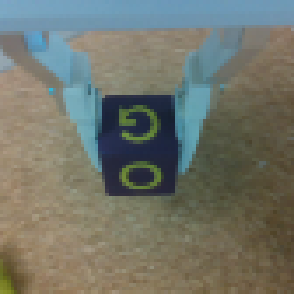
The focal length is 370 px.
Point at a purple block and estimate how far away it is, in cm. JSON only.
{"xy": [138, 145], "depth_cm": 16.9}
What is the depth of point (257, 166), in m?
0.265
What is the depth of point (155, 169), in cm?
17.9
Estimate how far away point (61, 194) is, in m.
0.269
